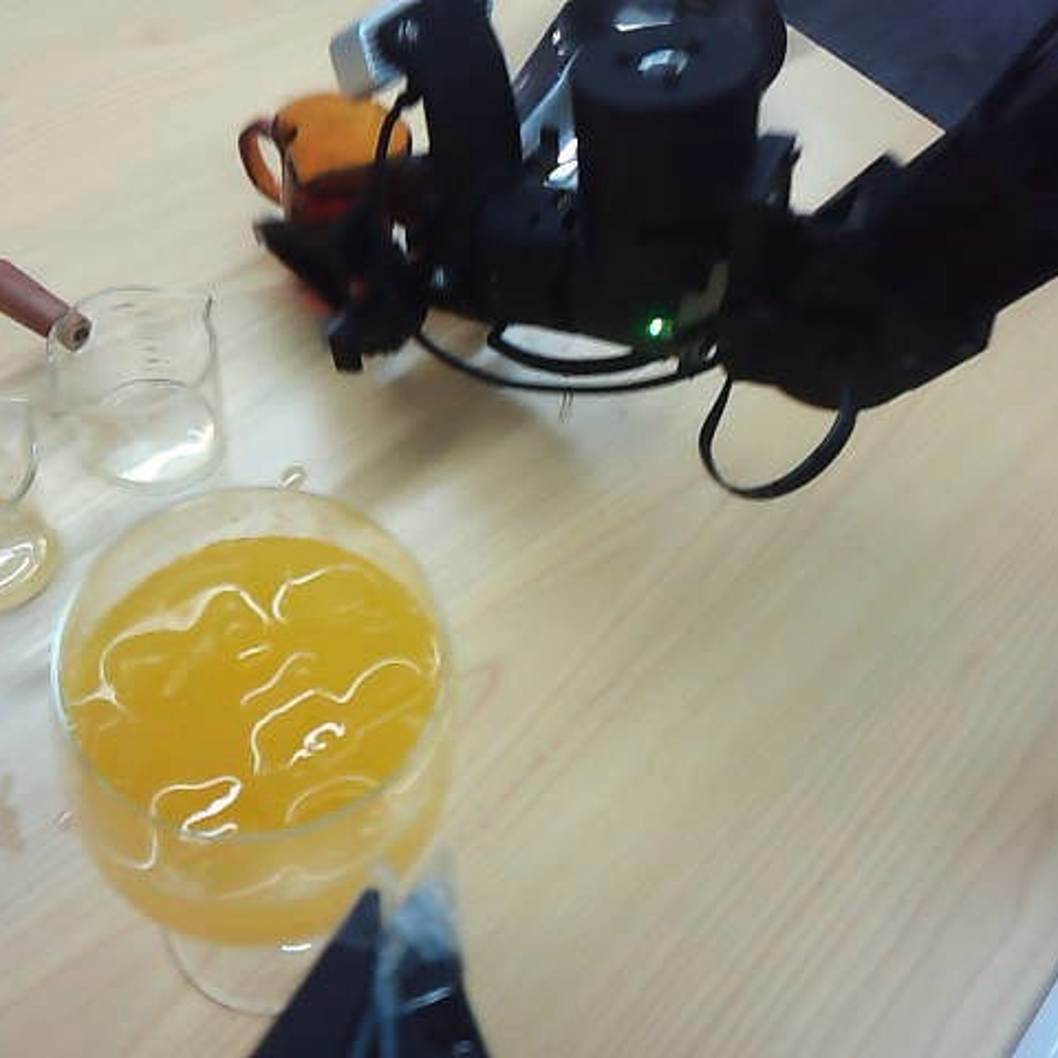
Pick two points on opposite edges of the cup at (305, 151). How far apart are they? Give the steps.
Real span ≈ 5.7 cm
Opposite edges: (287, 217), (321, 94)
Apparent span = √((321 - 287)² + (217 - 94)²) = 128 px
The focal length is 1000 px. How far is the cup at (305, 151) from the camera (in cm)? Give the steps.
Distance = focal length × real span / apparent span = 1000 × 5.7 / 128 = 44.5 cm
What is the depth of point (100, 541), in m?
0.391
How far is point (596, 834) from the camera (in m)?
0.361
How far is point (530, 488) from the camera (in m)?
0.435
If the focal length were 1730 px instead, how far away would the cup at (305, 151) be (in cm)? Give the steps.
Distance = focal length × real span / apparent span = 1730 × 5.7 / 128 = 77.0 cm
